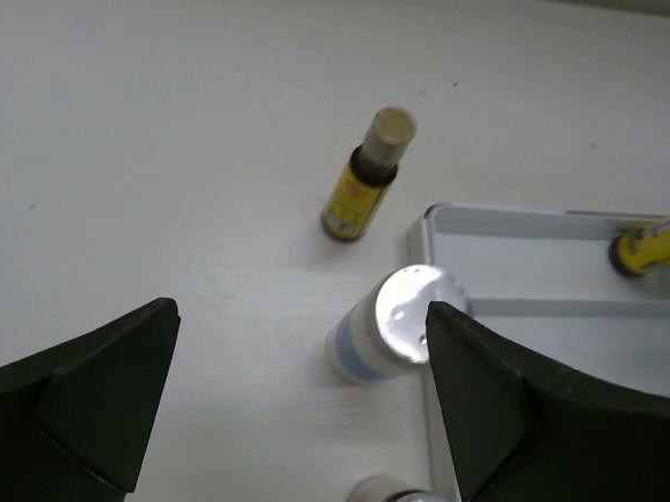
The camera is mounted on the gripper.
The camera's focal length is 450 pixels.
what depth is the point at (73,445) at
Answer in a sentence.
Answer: The distance from the camera to the point at (73,445) is 8 centimetres.
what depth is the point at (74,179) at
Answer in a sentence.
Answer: The distance from the camera to the point at (74,179) is 38 centimetres.
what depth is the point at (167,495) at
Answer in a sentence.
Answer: The distance from the camera to the point at (167,495) is 32 centimetres.
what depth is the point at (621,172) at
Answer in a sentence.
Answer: The distance from the camera to the point at (621,172) is 51 centimetres.
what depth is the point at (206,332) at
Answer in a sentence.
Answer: The distance from the camera to the point at (206,332) is 36 centimetres.
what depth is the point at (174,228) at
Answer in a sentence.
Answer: The distance from the camera to the point at (174,228) is 39 centimetres.
